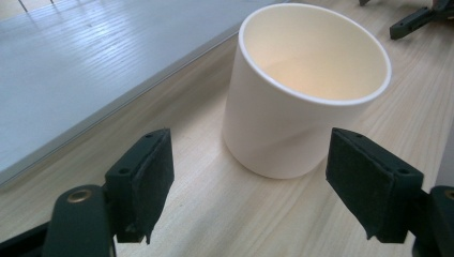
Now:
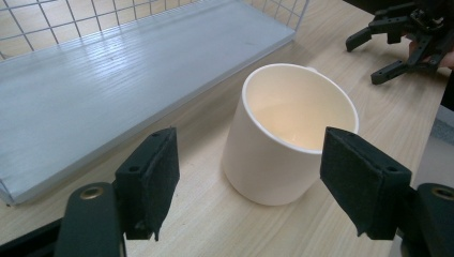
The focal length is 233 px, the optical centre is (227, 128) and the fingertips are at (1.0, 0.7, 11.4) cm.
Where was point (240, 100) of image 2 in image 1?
[237, 54]
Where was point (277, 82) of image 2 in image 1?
[286, 28]
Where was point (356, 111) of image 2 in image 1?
[388, 60]
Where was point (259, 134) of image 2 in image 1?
[269, 95]
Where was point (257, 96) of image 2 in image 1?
[261, 47]
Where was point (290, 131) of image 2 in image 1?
[307, 88]
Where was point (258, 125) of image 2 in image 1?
[270, 82]
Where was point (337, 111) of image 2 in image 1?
[362, 59]
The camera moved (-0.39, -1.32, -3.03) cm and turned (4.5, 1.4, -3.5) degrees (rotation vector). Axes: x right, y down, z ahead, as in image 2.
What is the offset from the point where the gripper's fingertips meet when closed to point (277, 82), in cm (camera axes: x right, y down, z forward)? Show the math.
In image 1: (286, 28)
Lens distortion: small
With the camera's turn undone = (286, 28) rotated by (-4.5, -1.4, 3.5) degrees = (284, 53)
Parallax in y = 53 - 82 = -29 px
Pixels from centre = 53 - 128 = -75 px
Depth = (focal length * move down - pixels from centre * move ahead) / parallax = (233 * (-1.32) - (-75) * (-3.03)) / (-29) = (-307.56 - 227.25) / (-29) = -534.81 / (-29) = 18.4 cm
Right of the camera = (x - centre x) * depth / focal length = (277 - 227) * 18.4 / 233 = 3.9 cm
Down from the camera = (y - centre y) * depth / focal length = (82 - 128) * 18.4 / 233 = -3.6 cm
From the fingertips = (right, down, depth) - fingertips = (3.9, -3.6, 18.4) - (1.0, 0.7, 11.4) = (2.9, -4.3, 7.0) cm
Between the fingers? no
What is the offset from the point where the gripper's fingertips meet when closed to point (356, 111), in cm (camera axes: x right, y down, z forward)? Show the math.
In image 1: (388, 60)
Lens distortion: small
With the camera's turn undone = (388, 60) rotated by (-4.5, -1.4, 3.5) degrees = (380, 90)
Parallax in x = 380 - 356 = 24 px
Pixels from centre = 380 - 227 = 153 px
Depth = (focal length * move right - pixels from centre * move ahead) / parallax = (233 * (-0.39) - 153 * (-3.03)) / 24 = (-90.87 - (-463.59)) / 24 = 372.72 / 24 = 15.5 cm
Right of the camera = (x - centre x) * depth / focal length = (356 - 227) * 15.5 / 233 = 8.6 cm
Down from the camera = (y - centre y) * depth / focal length = (111 - 128) * 15.5 / 233 = -1.1 cm
From the fingertips = (right, down, depth) - fingertips = (8.6, -1.1, 15.5) - (1.0, 0.7, 11.4) = (7.6, -1.8, 4.1) cm
Between the fingers? no
